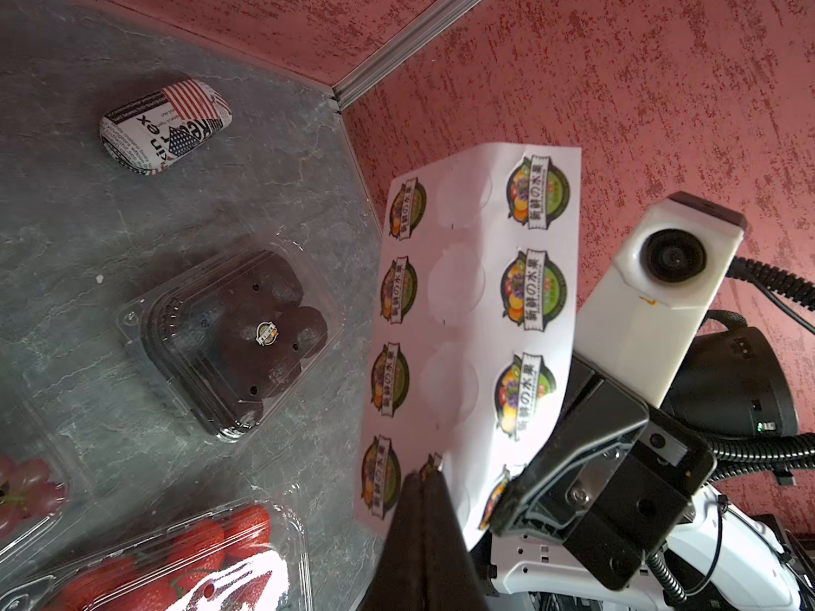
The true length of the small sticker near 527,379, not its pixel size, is 0.018 metres.
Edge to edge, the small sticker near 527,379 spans 0.012 metres.
